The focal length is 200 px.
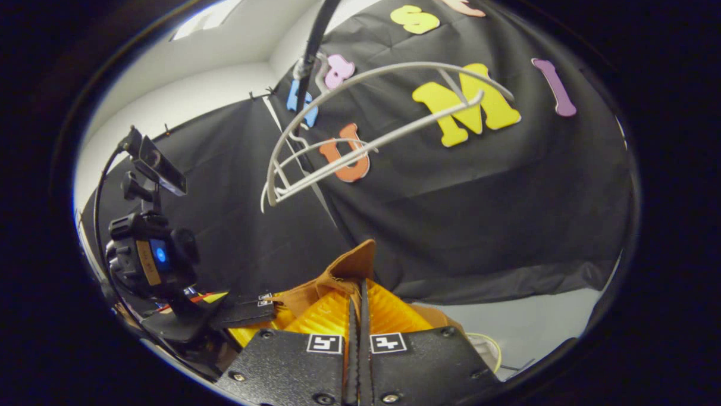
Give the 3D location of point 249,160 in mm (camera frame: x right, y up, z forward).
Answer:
(-696, 307, 1038)

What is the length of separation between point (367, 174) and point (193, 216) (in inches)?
40.93

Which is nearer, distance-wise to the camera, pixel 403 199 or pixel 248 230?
pixel 403 199

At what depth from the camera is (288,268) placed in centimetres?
113.2

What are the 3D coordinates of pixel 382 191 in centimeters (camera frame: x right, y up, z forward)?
(10.4, 6.0, 91.6)

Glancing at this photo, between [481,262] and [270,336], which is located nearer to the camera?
[270,336]

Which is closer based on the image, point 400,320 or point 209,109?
point 400,320

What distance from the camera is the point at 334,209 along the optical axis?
3.711ft

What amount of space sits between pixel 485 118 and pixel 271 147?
43.92 inches

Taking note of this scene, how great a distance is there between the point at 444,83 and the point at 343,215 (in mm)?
925

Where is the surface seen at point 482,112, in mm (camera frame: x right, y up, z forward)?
(433, 364, 508)

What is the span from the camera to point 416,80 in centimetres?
59.2

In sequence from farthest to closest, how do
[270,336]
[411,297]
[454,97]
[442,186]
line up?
[411,297] > [442,186] > [454,97] > [270,336]

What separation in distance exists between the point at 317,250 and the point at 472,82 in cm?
130.1

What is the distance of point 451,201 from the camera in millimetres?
740

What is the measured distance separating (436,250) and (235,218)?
3.782 feet

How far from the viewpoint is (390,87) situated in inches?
26.24

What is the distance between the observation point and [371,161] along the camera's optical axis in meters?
0.888

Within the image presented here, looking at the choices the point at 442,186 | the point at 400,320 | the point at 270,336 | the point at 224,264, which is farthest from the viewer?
the point at 224,264

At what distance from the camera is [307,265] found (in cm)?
119.1

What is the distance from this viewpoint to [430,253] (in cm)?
90.3

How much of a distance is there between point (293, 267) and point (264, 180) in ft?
2.190

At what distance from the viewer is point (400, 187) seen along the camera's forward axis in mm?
849
